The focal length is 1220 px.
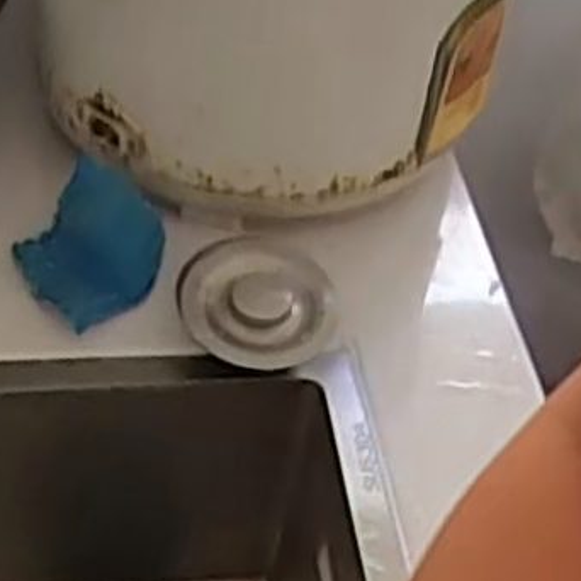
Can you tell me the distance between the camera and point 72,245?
665mm

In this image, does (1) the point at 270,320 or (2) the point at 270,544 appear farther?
(2) the point at 270,544

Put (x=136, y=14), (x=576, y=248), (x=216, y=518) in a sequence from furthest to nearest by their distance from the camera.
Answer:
(x=576, y=248)
(x=216, y=518)
(x=136, y=14)

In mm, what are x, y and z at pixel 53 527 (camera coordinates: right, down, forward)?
(-139, 138, 719)

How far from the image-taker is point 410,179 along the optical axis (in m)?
0.702

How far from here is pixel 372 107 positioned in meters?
0.753

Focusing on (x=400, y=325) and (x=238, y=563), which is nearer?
(x=400, y=325)

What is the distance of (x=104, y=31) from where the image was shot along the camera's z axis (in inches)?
26.01

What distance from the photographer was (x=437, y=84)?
0.679 m

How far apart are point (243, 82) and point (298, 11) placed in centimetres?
8.4

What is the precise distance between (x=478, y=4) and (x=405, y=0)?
44mm

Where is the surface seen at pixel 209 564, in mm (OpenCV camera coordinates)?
(-50, 169, 768)

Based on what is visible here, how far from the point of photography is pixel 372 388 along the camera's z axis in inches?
26.58

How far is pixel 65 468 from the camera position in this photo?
0.685 meters

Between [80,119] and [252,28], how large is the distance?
0.115 m

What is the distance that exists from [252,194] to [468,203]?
5.90 inches

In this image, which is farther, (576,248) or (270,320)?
(576,248)

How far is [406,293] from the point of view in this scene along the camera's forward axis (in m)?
0.711

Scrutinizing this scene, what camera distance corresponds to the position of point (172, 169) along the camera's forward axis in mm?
675

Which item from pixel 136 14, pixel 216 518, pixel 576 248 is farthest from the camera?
pixel 576 248

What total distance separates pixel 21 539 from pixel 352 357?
0.223 meters

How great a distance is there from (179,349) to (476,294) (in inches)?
7.16

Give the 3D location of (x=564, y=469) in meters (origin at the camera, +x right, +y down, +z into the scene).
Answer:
(0.086, 0.056, 0.395)
